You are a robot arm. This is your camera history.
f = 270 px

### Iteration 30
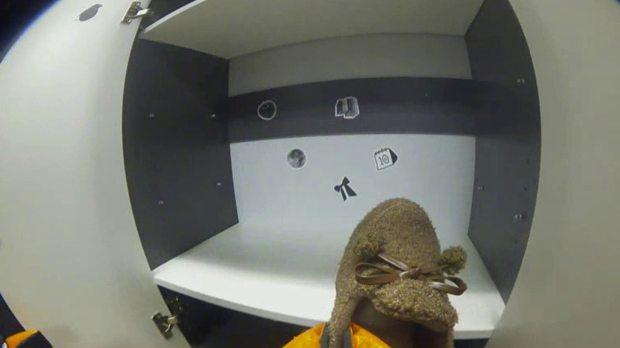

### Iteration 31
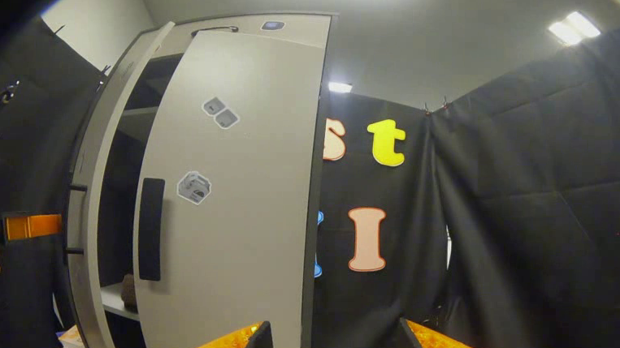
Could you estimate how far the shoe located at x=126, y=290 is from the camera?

Depth: 14.3 in.

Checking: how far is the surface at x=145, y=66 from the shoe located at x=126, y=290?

My estimate is 23.5 in.

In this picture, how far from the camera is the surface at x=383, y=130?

The surface at x=383, y=130 sits about 50.0 in away.

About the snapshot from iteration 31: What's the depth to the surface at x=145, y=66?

Its depth is about 20.5 in.

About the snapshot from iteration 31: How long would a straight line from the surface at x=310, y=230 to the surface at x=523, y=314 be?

It's about 31.5 in.

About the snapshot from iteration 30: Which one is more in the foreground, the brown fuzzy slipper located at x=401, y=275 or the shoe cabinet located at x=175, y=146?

Going with the brown fuzzy slipper.

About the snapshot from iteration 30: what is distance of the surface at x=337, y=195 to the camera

Close to 20.2 in.

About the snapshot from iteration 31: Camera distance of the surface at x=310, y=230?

Somewhere near 15.3 in.

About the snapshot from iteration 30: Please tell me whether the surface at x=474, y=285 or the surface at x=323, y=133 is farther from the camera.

The surface at x=323, y=133, I'd say.

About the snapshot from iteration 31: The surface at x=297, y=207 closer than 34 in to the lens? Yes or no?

Yes.

